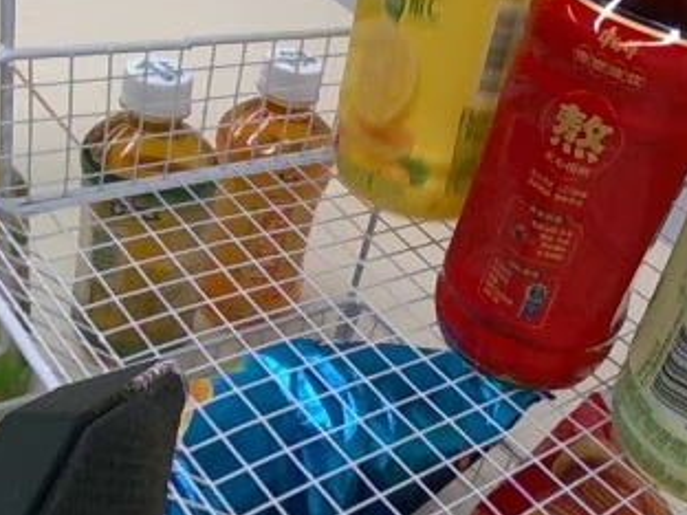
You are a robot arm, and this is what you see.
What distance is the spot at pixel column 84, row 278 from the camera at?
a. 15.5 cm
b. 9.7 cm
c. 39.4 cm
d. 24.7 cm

c

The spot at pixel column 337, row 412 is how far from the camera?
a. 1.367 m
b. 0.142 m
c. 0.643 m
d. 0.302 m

d

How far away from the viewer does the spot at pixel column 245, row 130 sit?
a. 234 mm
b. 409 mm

b

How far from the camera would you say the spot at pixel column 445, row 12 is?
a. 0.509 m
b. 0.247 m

b

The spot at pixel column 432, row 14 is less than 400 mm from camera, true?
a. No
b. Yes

b

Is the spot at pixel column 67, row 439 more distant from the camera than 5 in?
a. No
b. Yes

a

